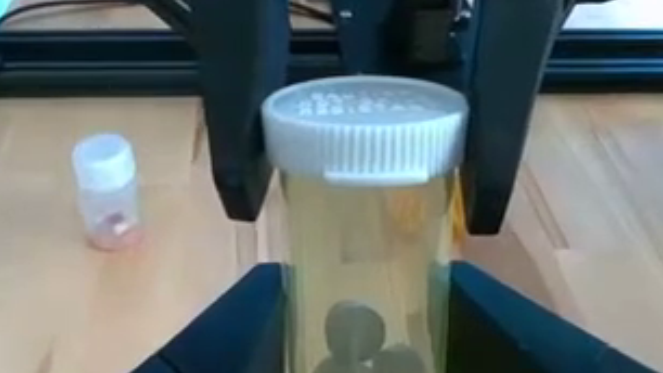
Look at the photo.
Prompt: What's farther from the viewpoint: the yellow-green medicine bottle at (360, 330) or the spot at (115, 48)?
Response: That's the spot at (115, 48).

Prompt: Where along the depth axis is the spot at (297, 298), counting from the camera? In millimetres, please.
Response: About 104 millimetres.

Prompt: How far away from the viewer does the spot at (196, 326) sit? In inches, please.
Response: It's about 3.2 inches away.

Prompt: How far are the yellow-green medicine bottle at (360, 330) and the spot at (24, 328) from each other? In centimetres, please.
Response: My estimate is 31.1 centimetres.

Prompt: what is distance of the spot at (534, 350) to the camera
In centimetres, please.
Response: Roughly 7.5 centimetres from the viewpoint.

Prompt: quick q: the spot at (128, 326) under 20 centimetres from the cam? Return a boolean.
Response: false

